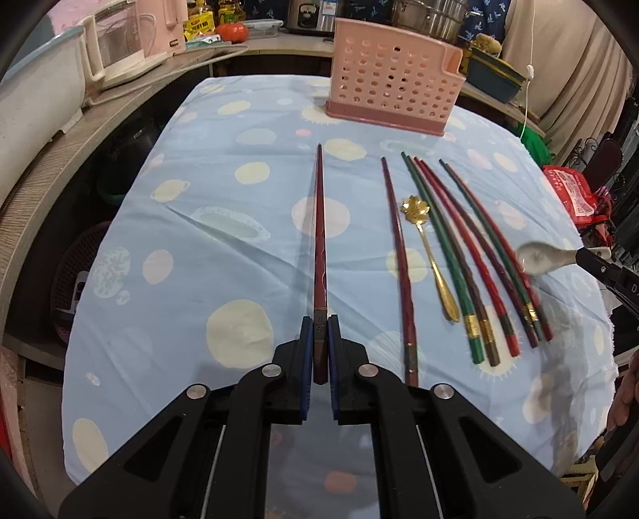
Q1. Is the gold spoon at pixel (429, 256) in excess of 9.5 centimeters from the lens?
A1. yes

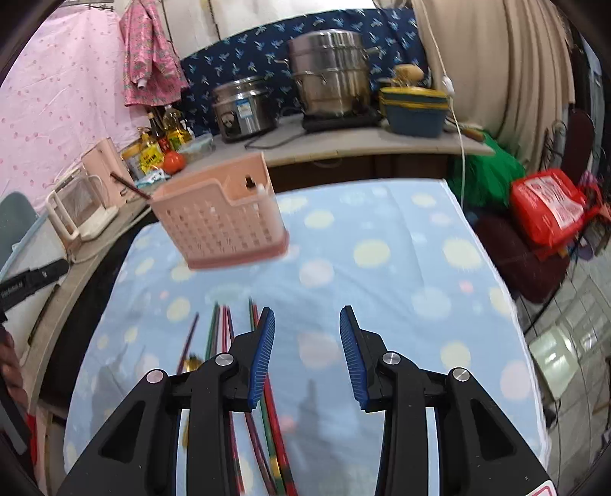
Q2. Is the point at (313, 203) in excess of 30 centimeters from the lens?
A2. yes

